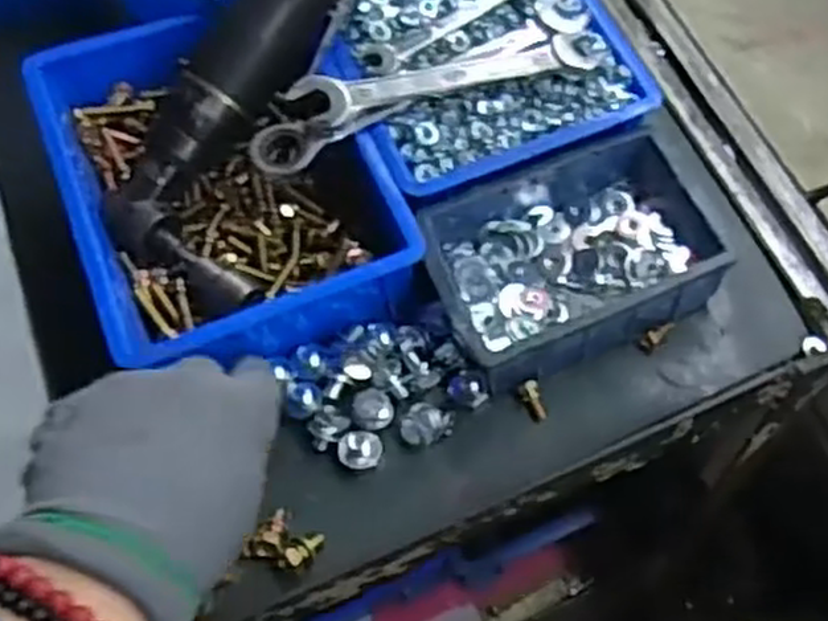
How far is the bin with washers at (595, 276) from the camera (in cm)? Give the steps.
Opposite edges: (444, 311), (699, 205)
Physical size ≈ 14.4 cm
Size in pixels = √((699 − 444)² + (311 − 205)²) = 276 px
Focal length ≈ 950 px
Depth = focal length × physical size ÷ size in pixels = 950 × 14.4 ÷ 276 = 49.6 cm
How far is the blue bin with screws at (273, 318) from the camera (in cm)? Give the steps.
Opposite edges: (168, 18), (276, 357)
Physical size ≈ 18.7 cm
Size in pixels = √((276 − 168)² + (357 − 18)²) = 356 px
Depth = focal length × physical size ÷ size in pixels = 950 × 18.7 ÷ 356 = 49.9 cm
